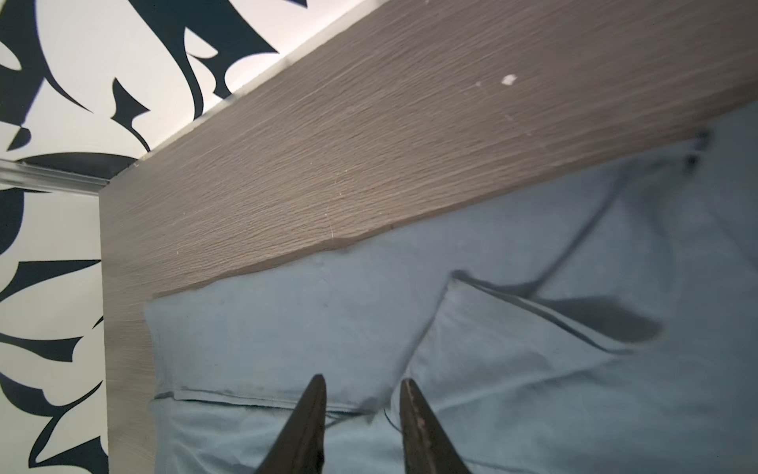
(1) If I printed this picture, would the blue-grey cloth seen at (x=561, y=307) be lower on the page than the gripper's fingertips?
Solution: No
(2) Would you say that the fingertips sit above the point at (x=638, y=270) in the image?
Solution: No
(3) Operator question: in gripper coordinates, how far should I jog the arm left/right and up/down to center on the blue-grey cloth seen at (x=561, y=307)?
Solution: 12.6 centimeters to the right / 2.2 centimeters down
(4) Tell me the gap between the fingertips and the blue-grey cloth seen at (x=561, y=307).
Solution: Around 14.4 centimeters
